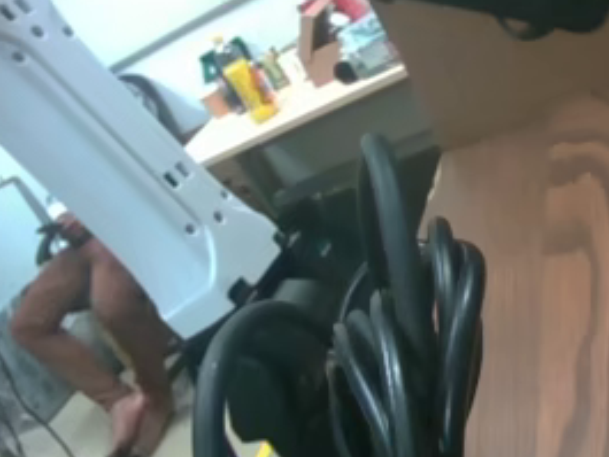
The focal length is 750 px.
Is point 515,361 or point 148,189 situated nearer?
point 148,189

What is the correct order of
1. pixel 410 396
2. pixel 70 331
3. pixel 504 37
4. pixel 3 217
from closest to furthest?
pixel 410 396 < pixel 504 37 < pixel 70 331 < pixel 3 217

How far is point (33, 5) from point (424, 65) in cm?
59.5

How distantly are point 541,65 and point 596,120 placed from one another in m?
0.120

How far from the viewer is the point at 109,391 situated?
2914 mm

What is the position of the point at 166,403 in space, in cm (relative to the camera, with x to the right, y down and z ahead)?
(-47.6, 62.5, 278.7)

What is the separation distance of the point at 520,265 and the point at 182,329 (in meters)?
0.316

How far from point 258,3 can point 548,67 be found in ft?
6.669

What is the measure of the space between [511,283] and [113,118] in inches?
13.58

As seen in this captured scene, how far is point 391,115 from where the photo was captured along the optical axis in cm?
238.5

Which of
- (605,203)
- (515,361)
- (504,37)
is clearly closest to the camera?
(515,361)

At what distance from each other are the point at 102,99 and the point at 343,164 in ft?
7.561

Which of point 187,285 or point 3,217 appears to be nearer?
point 187,285

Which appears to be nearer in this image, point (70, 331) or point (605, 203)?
point (605, 203)

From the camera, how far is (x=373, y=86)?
6.646 feet

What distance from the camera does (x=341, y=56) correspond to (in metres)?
2.145

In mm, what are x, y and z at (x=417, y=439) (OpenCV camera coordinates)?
(14, 26, 90)

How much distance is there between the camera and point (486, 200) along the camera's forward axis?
0.744 m

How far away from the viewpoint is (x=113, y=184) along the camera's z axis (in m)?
0.377

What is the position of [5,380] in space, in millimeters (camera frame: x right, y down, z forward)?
(-1103, 573, 3037)

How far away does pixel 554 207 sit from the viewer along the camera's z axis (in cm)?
65.2

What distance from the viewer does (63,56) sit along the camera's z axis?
14.67 inches

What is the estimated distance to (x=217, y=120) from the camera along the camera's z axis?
2.723 meters
